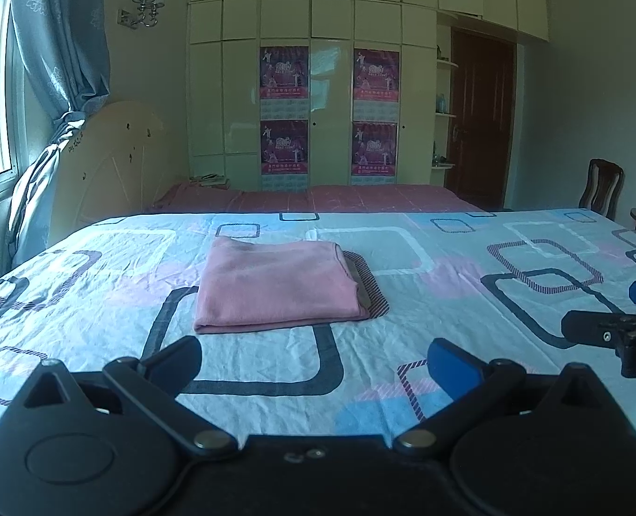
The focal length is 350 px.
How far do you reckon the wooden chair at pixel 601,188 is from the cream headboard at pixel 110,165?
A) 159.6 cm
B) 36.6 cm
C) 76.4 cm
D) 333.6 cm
D
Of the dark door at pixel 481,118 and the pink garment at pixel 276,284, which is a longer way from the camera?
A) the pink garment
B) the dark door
B
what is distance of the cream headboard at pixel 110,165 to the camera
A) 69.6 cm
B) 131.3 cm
B
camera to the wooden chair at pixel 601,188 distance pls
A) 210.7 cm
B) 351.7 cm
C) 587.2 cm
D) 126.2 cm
A
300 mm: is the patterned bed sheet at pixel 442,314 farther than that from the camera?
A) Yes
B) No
A
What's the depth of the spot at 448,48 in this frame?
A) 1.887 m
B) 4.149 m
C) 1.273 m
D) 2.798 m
D
